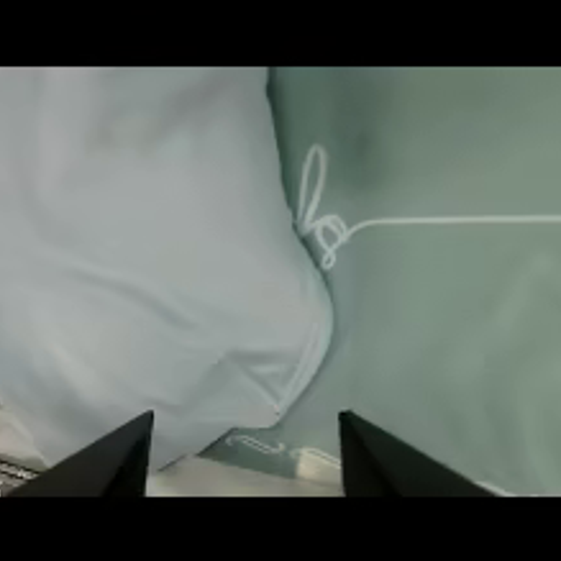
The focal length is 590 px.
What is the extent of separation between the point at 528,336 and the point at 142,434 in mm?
131

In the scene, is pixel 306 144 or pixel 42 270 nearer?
pixel 306 144

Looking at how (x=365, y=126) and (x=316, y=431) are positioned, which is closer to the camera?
(x=365, y=126)

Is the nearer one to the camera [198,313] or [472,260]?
[472,260]

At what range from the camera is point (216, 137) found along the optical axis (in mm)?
217

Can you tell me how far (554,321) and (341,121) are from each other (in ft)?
0.310

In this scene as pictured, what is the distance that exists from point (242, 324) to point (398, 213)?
0.297 feet

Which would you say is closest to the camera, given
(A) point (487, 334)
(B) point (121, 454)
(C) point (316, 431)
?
(B) point (121, 454)

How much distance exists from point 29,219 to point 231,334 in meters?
0.119

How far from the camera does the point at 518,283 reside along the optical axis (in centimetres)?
19.4

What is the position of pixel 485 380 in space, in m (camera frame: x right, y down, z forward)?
(0.075, 0.037, 0.218)

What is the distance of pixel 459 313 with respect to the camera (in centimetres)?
20.7

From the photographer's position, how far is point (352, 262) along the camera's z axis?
21.8 cm

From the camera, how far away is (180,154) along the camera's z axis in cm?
22.8

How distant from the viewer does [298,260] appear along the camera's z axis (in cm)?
23.0

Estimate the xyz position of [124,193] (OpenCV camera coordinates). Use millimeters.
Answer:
(-68, -38, 253)

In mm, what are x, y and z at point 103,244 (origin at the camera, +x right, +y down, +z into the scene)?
(-84, -17, 275)

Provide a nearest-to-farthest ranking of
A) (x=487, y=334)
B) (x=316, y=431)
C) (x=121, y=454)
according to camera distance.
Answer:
(x=121, y=454) → (x=487, y=334) → (x=316, y=431)

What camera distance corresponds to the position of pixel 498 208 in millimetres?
187

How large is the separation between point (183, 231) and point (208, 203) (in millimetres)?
21

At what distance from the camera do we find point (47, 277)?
0.305m

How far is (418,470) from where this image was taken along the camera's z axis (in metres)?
0.146

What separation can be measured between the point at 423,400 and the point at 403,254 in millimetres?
63
